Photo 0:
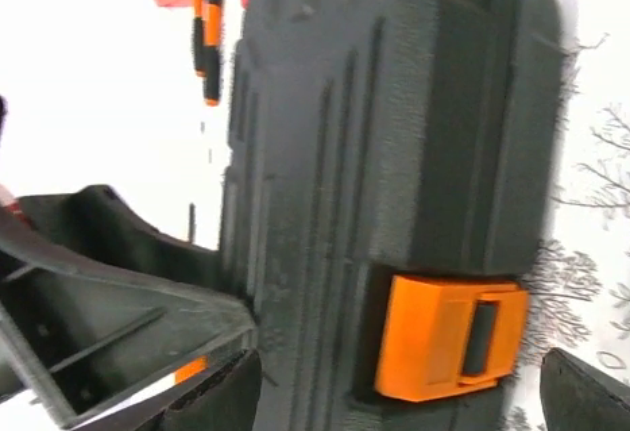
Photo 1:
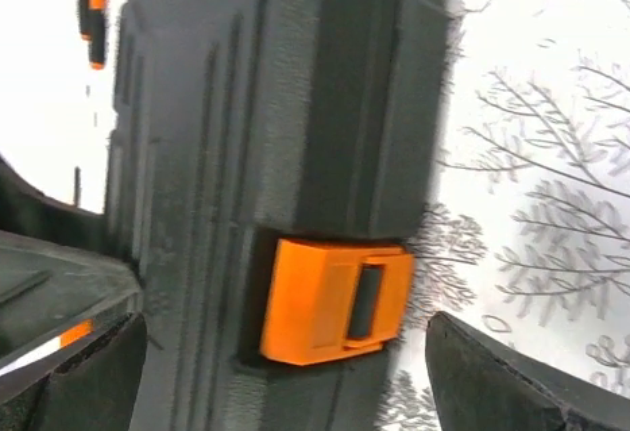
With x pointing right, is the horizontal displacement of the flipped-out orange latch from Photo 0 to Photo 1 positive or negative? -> negative
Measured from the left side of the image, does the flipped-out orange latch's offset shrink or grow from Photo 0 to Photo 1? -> shrink
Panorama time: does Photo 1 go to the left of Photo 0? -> no
